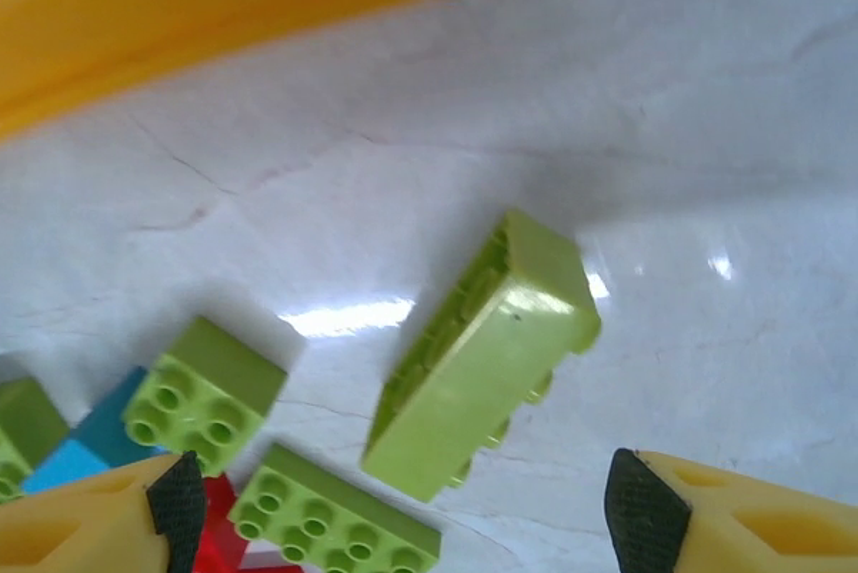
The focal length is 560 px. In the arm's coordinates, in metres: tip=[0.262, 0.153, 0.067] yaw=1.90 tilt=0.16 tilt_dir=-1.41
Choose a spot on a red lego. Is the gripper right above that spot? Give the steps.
Red lego: pixel (221, 550)
Where the gripper would land: (422, 385)
Offset right in the image ~ -0.066 m
Offset up in the image ~ -0.084 m
Image right, in the arm's axes = (cos(yaw), sin(yaw)) = (cos(1.90), sin(1.90)) = (-0.323, 0.946)
Image up, in the arm's axes = (-sin(yaw), cos(yaw)) = (-0.946, -0.323)
Move = offset right * image right + offset up * image up = -0.066 * (-0.323, 0.946) + (-0.084) * (-0.946, -0.323) = (0.101, -0.035) m
Target = tip + move = (0.262, 0.153) + (0.101, -0.035) = (0.363, 0.118) m
Distance to move = sqrt(0.101**2 + (-0.035)**2) = 0.107 m
Lined up (within 0.02 m)? 0.107 >= 0.02, so no
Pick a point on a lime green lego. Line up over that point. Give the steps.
Lime green lego: pixel (520, 310)
Where the gripper would land: (422, 385)
Offset right in the image ~ 0.018 m
Offset up in the image ~ 0.020 m
Image right, in the arm's axes = (cos(yaw), sin(yaw)) = (cos(1.90), sin(1.90)) = (-0.323, 0.946)
Image up, in the arm's axes = (-sin(yaw), cos(yaw)) = (-0.946, -0.323)
Move = offset right * image right + offset up * image up = 0.018 * (-0.323, 0.946) + 0.020 * (-0.946, -0.323) = (-0.025, 0.011) m
Target = tip + move = (0.262, 0.153) + (-0.025, 0.011) = (0.237, 0.164) m
Distance to move = sqrt((-0.025)**2 + 0.011**2) = 0.027 m
Lined up before the move (within 0.02 m)? 0.027 >= 0.02, so no
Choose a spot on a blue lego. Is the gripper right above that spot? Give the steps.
Blue lego: pixel (97, 446)
Where the gripper would land: (422, 385)
Offset right in the image ~ -0.086 m
Offset up in the image ~ -0.032 m
Image right, in the arm's axes = (cos(yaw), sin(yaw)) = (cos(1.90), sin(1.90)) = (-0.323, 0.946)
Image up, in the arm's axes = (-sin(yaw), cos(yaw)) = (-0.946, -0.323)
Move = offset right * image right + offset up * image up = -0.086 * (-0.323, 0.946) + (-0.032) * (-0.946, -0.323) = (0.058, -0.071) m
Target = tip + move = (0.262, 0.153) + (0.058, -0.071) = (0.320, 0.082) m
Distance to move = sqrt(0.058**2 + (-0.071)**2) = 0.092 m
Lined up (within 0.02 m)? 0.092 >= 0.02, so no
